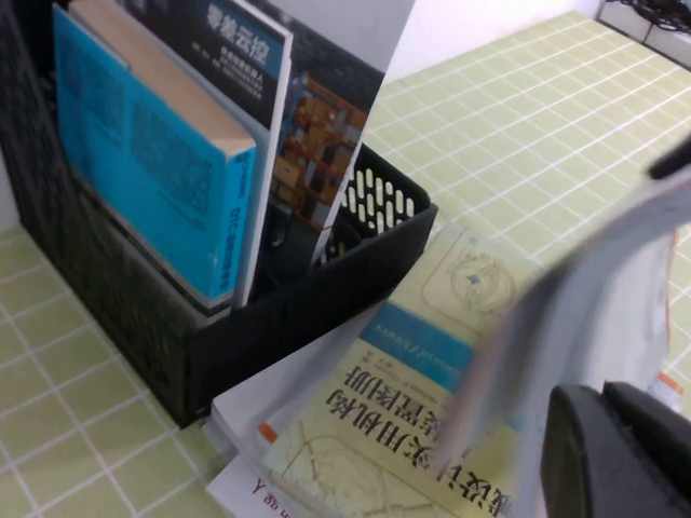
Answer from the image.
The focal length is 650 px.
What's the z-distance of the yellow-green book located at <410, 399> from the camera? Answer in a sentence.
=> From the viewpoint of this photo, the yellow-green book located at <410, 399> is 0.439 metres away.
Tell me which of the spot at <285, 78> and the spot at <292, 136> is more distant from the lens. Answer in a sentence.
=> For the spot at <285, 78> versus the spot at <292, 136>, the deeper object is the spot at <292, 136>.
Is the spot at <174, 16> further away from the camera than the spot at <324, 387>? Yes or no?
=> No.
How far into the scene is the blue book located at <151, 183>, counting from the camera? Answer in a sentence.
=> The depth of the blue book located at <151, 183> is 0.399 metres.
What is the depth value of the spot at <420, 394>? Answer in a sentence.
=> From the viewpoint of this photo, the spot at <420, 394> is 0.443 metres away.
